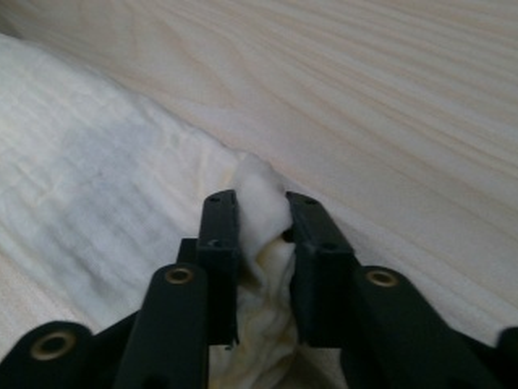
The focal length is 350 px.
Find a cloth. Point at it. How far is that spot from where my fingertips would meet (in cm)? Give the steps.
Where the fingertips would meet: at (252, 214), depth ≈ 11.2 cm
Cloth: at (83, 174), depth ≈ 10.9 cm
Ahead = object depth − fingertip depth = 10.9 − 11.2 = -0.3 cm
Right of the fingertips ≈ -5.2 cm
Down from the fingertips ≈ -1.3 cm
Distance = √(ahead² + right² + down²) = √((-0.3)² + (-5.2)² + (-1.3)²) = 5.4 cm
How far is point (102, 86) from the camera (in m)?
0.13
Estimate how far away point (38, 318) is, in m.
0.10
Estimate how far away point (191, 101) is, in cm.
14.7
